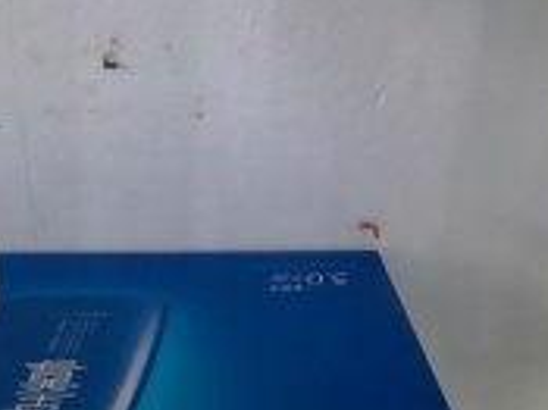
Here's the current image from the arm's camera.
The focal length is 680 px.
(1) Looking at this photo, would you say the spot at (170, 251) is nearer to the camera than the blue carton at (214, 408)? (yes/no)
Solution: no
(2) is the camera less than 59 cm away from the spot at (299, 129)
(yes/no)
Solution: yes
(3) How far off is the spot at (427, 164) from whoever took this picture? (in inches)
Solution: 12.0 in
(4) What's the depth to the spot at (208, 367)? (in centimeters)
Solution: 22.5 cm
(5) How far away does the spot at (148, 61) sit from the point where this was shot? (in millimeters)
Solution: 281 mm
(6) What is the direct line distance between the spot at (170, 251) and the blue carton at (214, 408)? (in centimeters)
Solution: 11.6 cm
